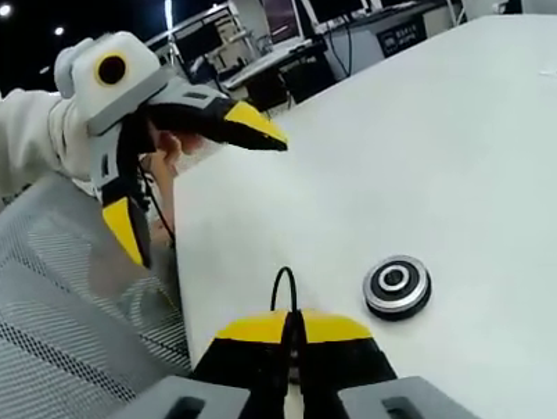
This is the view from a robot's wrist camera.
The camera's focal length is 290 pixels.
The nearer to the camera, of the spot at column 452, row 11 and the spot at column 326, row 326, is the spot at column 326, row 326.
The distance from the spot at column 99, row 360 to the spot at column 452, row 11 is 2809 mm.
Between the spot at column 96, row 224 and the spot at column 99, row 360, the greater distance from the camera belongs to the spot at column 96, row 224.
